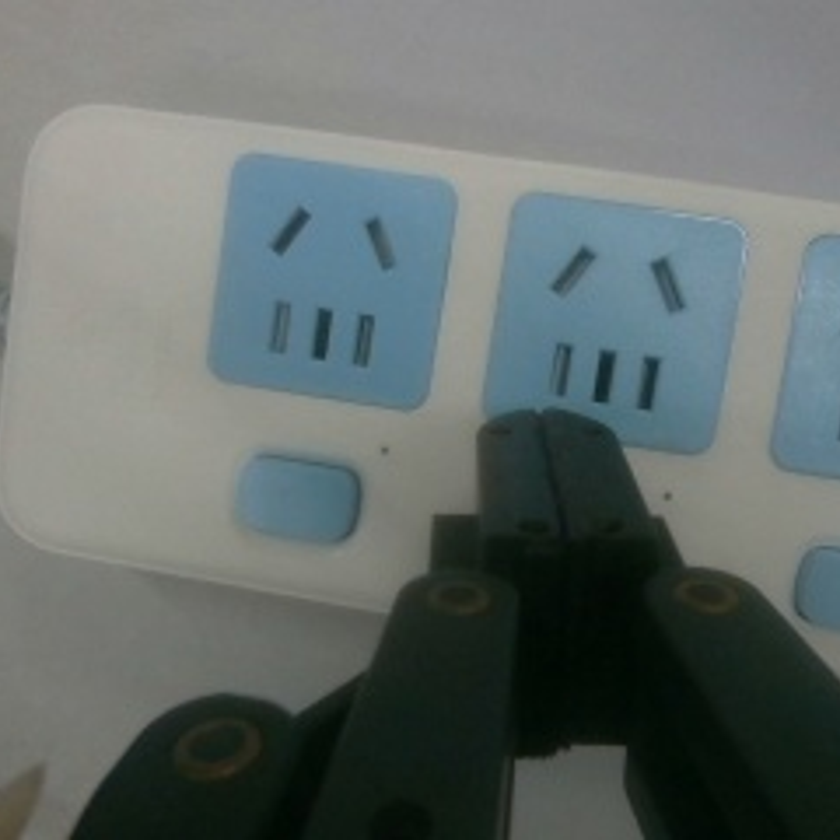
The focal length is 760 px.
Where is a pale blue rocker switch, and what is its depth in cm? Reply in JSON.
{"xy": [295, 495], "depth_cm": 11.3}
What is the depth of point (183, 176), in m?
0.113
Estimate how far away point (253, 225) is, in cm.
11.2
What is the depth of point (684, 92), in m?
0.136
